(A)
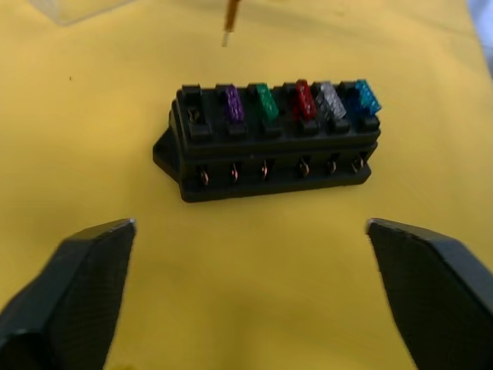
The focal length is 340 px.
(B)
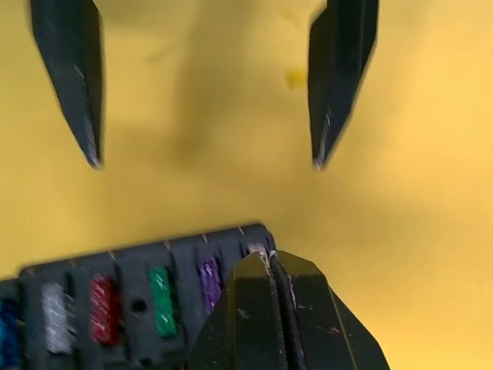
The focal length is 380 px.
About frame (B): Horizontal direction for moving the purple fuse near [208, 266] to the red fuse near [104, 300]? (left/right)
left

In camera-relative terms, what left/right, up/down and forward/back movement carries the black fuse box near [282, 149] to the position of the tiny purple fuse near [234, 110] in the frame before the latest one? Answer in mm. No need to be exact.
left by 21, up by 15, back by 6

